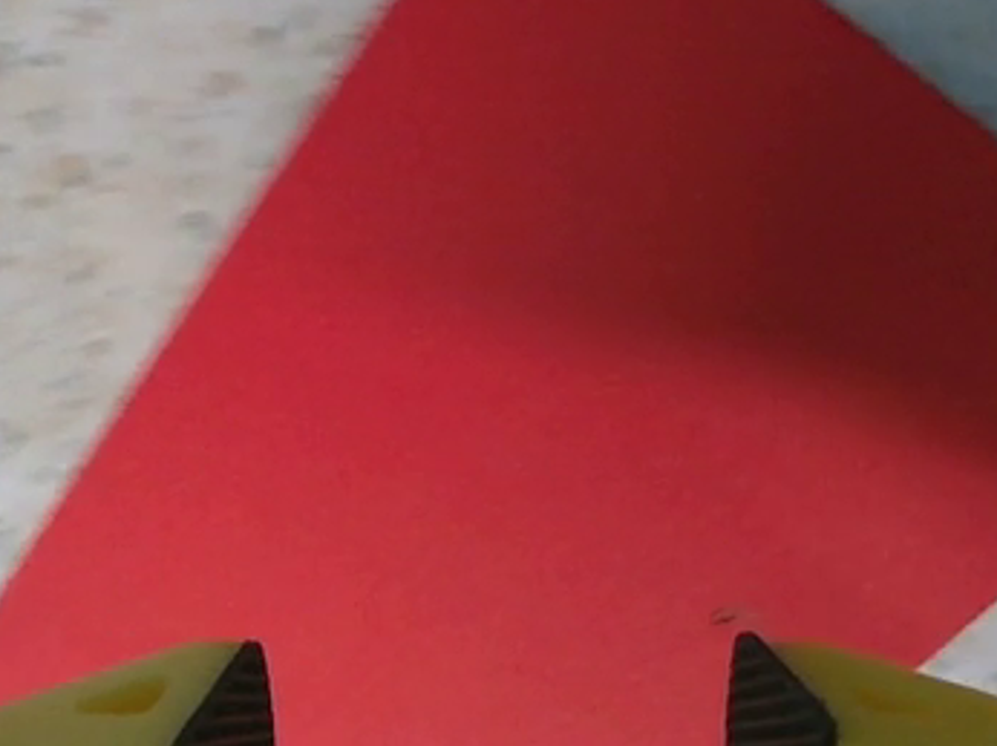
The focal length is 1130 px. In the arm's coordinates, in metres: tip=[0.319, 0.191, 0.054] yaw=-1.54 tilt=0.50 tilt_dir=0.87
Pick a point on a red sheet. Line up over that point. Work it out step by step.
Red sheet: pixel (638, 326)
Spot straight below the gripper: (641, 526)
Error right in the image: about 0.000 m
Error up in the image: about 0.024 m
Image right, in the arm's axes = (cos(yaw), sin(yaw)) = (cos(-1.54), sin(-1.54)) = (0.031, -1.000)
Image up, in the arm's axes = (-sin(yaw), cos(yaw)) = (1.000, 0.031)
Move = error right * image right + error up * image up = 0.000 * (0.031, -1.000) + 0.024 * (1.000, 0.031) = (0.024, 0.001) m
New position = tip + move = (0.319, 0.191) + (0.024, 0.001) = (0.343, 0.192) m
Distance to move = sqrt(0.024^2 + 0.001^2) = 0.024 m
Lined up already (within 0.02 m)? 0.024 >= 0.02, so no
